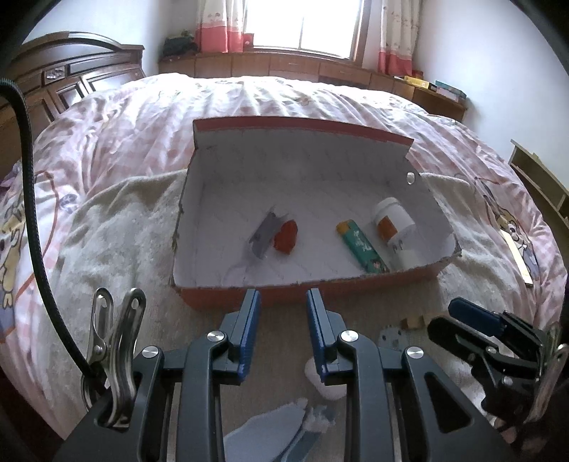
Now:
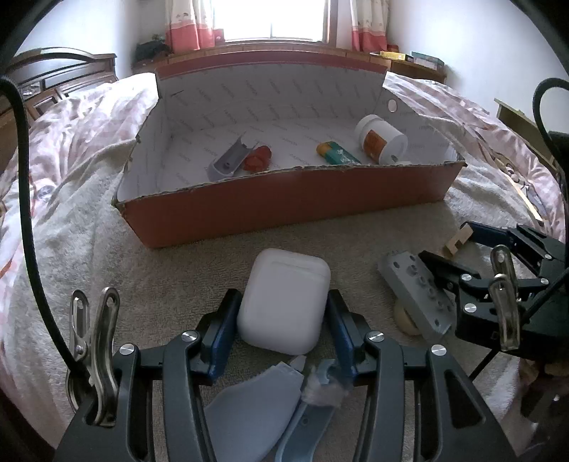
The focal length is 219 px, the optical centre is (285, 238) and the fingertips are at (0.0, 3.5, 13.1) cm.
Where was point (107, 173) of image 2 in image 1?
[140, 211]
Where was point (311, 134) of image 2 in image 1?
[333, 204]
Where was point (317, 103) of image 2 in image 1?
[343, 170]
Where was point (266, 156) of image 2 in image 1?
[293, 234]
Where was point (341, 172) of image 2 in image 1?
[354, 282]
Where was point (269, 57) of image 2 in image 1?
[305, 124]
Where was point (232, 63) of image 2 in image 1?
[269, 125]
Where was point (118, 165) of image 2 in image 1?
[150, 203]
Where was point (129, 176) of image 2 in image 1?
[179, 254]
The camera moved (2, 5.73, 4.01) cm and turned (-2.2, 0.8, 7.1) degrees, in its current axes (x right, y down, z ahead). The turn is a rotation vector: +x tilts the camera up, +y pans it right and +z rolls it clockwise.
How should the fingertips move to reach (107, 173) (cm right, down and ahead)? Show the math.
In image 1: (140, 211)
Lens distortion: too large to triangulate
Estimated depth: about 18.6 cm
Right of the camera: about -20.8 cm
Down from the camera: about -7.6 cm
From the fingertips = (right, down, depth) - fingertips = (-20.8, -7.6, 18.6) - (0.0, 3.5, 13.1) = (-20.8, -11.1, 5.5) cm
If I closed now, would that point be between the fingertips? no
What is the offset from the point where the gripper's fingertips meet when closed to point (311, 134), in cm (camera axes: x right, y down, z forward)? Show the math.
In image 1: (333, 204)
Lens distortion: too large to triangulate
Estimated depth: about 22.5 cm
Right of the camera: about 3.0 cm
Down from the camera: about -11.8 cm
From the fingertips = (right, down, depth) - fingertips = (3.0, -11.8, 22.5) - (0.0, 3.5, 13.1) = (3.0, -15.3, 9.4) cm
If I closed now, would that point be between the fingertips? no
